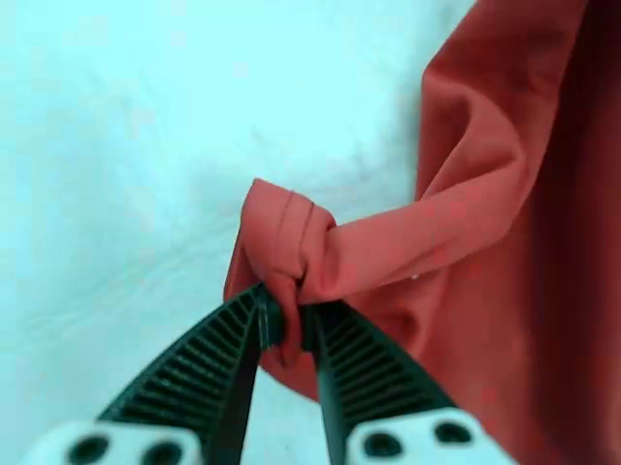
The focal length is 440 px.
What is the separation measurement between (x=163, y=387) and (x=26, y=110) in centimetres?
18.6

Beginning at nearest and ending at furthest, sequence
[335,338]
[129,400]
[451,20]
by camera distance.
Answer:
[129,400]
[335,338]
[451,20]

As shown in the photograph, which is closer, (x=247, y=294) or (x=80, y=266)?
(x=247, y=294)

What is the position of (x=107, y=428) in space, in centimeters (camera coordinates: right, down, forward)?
(-3.4, 3.3, 7.4)

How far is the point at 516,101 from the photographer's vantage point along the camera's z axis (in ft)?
0.500

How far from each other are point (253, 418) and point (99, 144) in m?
0.145

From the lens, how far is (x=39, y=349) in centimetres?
22.7

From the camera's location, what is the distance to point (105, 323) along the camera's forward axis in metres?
0.215

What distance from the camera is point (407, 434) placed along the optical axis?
7.4cm

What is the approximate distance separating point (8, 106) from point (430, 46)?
0.198 meters

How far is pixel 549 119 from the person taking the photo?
0.151m

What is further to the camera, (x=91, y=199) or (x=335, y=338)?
(x=91, y=199)

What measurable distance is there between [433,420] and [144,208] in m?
0.164

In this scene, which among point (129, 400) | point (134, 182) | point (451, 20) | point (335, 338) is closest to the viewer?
point (129, 400)

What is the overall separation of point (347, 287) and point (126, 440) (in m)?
0.066

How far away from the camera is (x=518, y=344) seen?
170 millimetres

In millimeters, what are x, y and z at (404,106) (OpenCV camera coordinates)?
(36, -48, 169)

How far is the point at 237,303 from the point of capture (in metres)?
0.118

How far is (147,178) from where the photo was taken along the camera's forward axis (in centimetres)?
19.9

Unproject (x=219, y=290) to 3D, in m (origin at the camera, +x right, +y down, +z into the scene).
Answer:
(-0.041, 0.026, 0.199)

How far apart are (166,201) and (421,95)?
4.64 inches

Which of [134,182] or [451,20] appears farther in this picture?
[134,182]

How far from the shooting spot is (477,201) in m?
0.131
